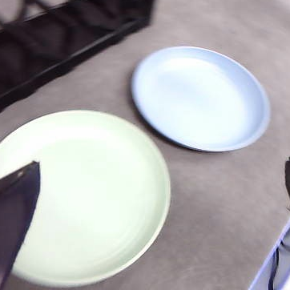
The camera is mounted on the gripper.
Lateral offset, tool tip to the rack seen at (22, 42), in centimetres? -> 17.3 centimetres left
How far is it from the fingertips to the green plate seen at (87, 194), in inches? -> Approximately 11.8 inches
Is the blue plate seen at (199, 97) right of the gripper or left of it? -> Right
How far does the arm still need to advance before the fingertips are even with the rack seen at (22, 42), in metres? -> Approximately 0.329 metres
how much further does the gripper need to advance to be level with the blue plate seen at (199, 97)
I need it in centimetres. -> Approximately 40.1 centimetres
